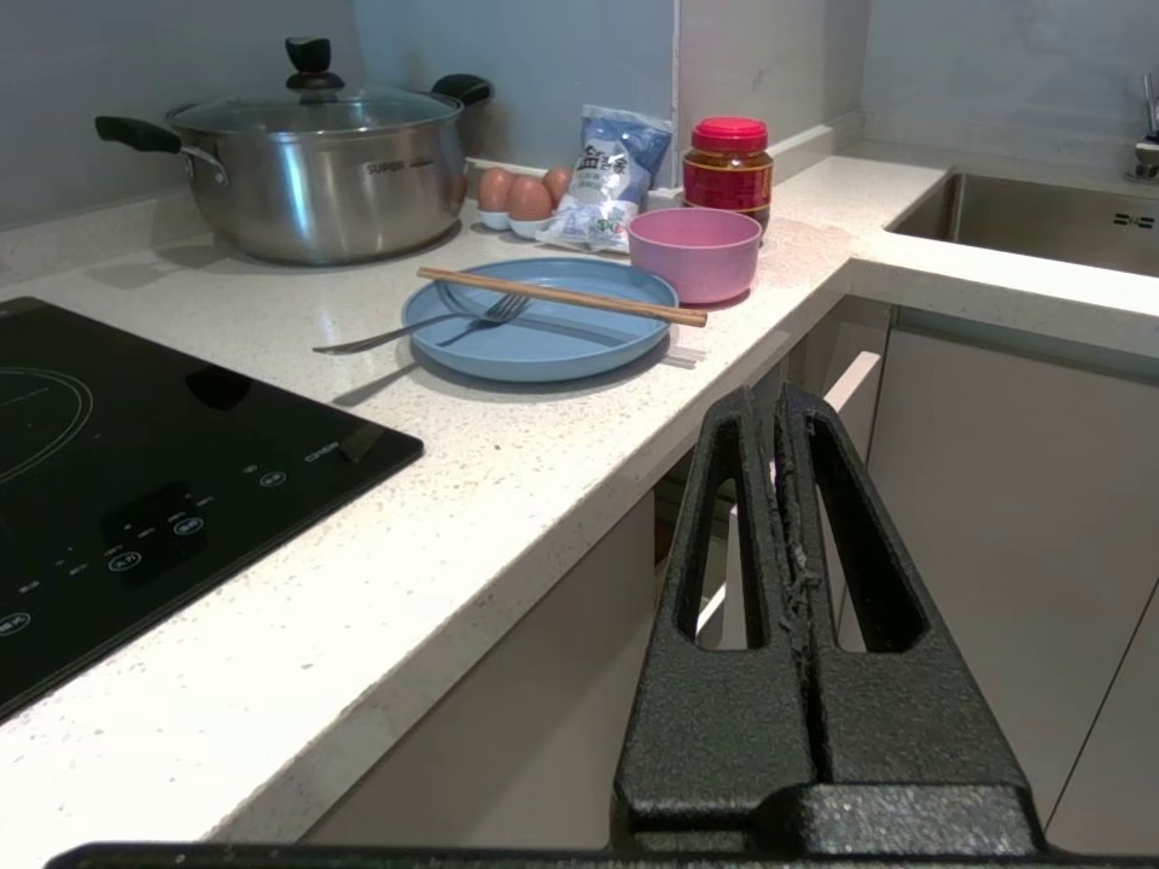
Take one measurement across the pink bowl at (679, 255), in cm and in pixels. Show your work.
True span ≈ 10.6 cm
Edges: (630, 253), (757, 260)
Span in pixels = √((757 − 630)² + (260 − 253)²) = 127 px
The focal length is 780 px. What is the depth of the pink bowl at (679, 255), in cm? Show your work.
Depth = focal length × true span ÷ span in pixels = 780 × 10.6 ÷ 127 = 65.1 cm
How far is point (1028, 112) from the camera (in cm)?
112.9
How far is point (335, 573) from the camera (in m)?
0.37
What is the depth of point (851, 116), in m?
1.20
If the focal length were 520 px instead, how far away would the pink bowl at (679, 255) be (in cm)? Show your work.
Depth = focal length × true span ÷ span in pixels = 520 × 10.6 ÷ 127 = 43.4 cm
